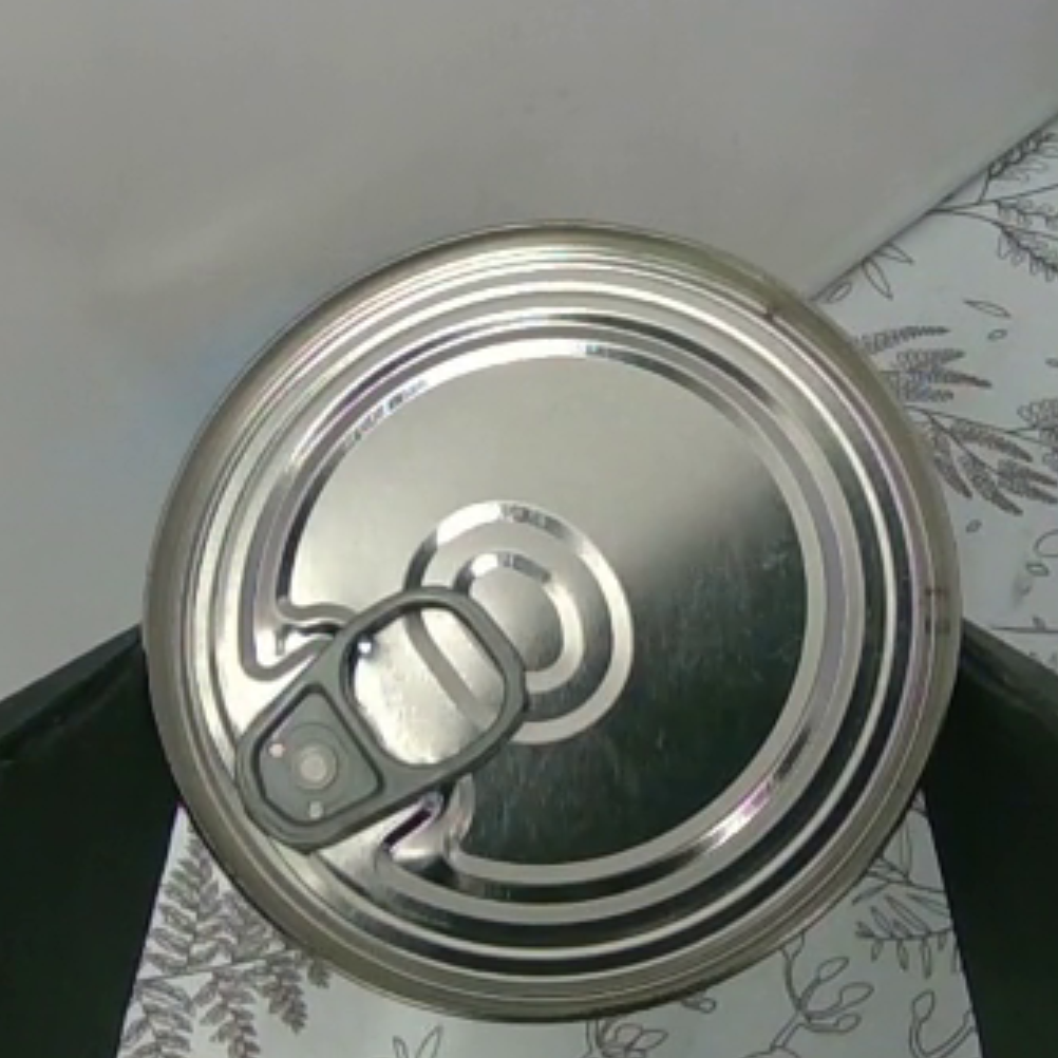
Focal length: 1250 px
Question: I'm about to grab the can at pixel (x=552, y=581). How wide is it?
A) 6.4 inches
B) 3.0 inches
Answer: B)

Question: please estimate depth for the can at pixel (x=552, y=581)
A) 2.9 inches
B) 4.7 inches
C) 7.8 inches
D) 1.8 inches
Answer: B)

